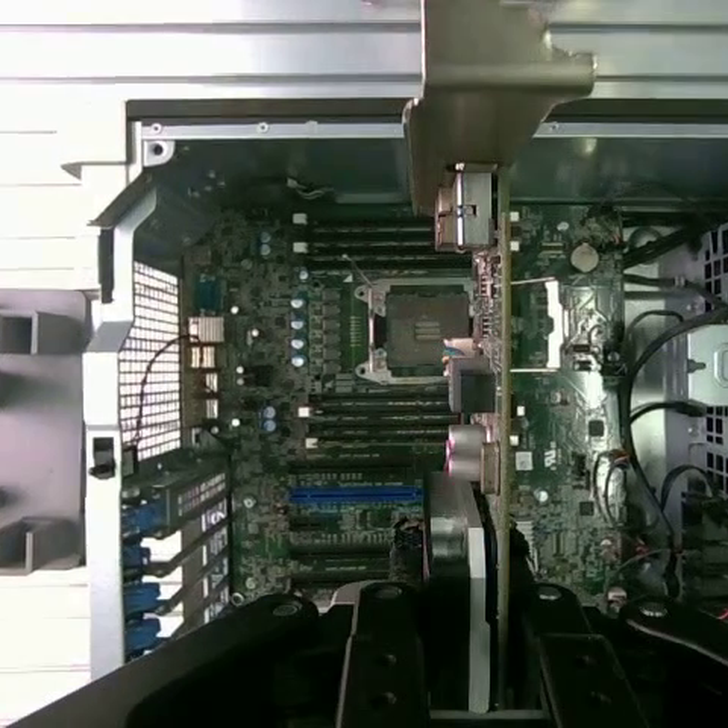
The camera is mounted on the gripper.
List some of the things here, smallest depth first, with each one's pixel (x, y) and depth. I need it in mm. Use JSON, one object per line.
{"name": "green motherboard", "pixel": [326, 379], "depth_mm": 428}
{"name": "black cable", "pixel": [689, 408], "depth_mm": 440}

